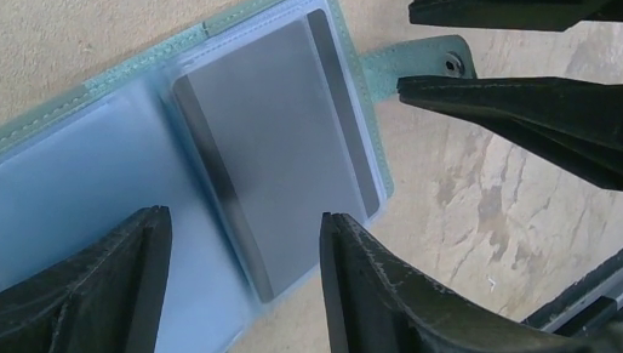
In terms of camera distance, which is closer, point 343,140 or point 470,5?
point 470,5

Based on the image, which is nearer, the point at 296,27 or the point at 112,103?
the point at 112,103

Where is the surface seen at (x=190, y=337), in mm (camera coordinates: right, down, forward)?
(-40, 53, 173)

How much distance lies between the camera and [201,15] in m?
0.17

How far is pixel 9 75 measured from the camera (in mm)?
130

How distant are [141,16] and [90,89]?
1.09 inches

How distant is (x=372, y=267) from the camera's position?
10.2 centimetres

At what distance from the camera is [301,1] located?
178 millimetres

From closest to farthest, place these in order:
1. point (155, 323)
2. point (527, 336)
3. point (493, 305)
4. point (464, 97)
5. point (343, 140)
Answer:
point (527, 336)
point (155, 323)
point (464, 97)
point (343, 140)
point (493, 305)

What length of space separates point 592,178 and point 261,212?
0.11m

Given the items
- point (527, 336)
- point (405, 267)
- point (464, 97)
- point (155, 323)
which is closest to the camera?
point (527, 336)

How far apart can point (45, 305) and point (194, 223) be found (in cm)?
8.9

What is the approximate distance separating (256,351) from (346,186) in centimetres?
7.2

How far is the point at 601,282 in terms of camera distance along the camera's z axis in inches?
17.49

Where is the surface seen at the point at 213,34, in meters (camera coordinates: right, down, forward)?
(-0.032, -0.046, 0.165)

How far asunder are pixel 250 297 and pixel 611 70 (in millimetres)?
340

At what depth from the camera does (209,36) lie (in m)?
0.16

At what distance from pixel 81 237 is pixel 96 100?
0.04m

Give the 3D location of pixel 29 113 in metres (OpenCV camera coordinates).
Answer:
(-0.075, -0.017, 0.132)

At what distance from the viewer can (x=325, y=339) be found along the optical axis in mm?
229

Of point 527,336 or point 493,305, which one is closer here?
point 527,336

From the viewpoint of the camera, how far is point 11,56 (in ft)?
0.42

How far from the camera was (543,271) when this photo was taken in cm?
36.4
